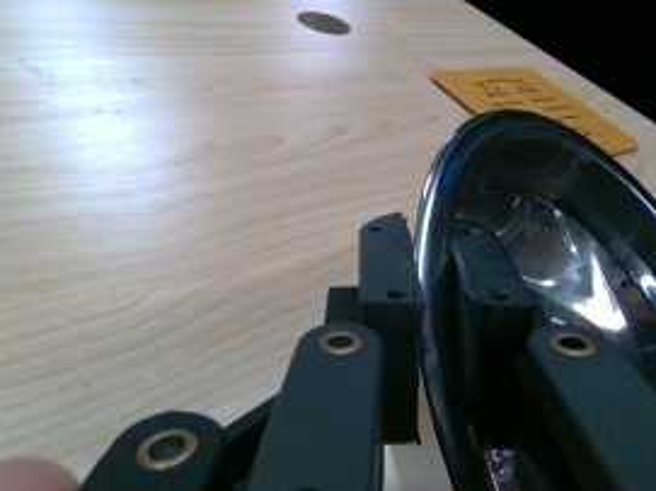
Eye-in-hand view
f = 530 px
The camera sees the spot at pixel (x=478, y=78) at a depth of 44.9cm.
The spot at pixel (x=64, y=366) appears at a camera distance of 19.1cm.
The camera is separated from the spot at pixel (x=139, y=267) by 22.9cm.
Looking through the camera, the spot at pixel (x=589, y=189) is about 17.9cm away.
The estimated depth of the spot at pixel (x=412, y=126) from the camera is 36.7cm.
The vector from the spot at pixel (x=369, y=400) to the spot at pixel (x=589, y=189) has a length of 15.2cm.
